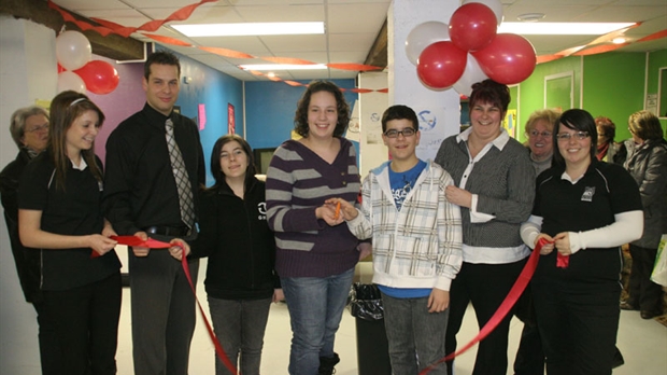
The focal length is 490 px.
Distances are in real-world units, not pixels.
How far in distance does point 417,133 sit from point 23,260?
2102 mm

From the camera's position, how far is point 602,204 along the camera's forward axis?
208 centimetres

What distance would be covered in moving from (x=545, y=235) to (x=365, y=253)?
80cm

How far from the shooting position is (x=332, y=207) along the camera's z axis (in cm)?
200

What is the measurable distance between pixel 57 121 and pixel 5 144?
1550mm

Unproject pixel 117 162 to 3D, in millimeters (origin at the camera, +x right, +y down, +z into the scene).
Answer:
(-951, -111, 2162)

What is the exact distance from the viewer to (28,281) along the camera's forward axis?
2.54 m

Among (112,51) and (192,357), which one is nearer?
(192,357)

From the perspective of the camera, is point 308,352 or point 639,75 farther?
point 639,75

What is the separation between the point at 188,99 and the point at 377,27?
3168mm

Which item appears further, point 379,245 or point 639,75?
point 639,75

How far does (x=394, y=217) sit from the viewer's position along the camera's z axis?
2.13 meters

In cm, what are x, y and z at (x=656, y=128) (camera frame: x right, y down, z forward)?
(276, -50, 418)

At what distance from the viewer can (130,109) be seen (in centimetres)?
612

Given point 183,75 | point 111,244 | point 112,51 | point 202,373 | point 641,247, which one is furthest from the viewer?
point 183,75

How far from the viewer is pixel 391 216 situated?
84.2 inches

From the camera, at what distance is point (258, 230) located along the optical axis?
2270mm

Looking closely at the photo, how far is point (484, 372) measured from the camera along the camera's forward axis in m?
2.30

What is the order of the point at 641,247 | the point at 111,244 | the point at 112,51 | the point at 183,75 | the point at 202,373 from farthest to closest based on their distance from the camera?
1. the point at 183,75
2. the point at 112,51
3. the point at 641,247
4. the point at 202,373
5. the point at 111,244

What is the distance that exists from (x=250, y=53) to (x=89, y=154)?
524 centimetres

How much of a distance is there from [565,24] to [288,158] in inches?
190

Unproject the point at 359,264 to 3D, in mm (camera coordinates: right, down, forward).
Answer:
(283, 827, 5273)

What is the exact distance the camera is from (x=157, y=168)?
2232 millimetres
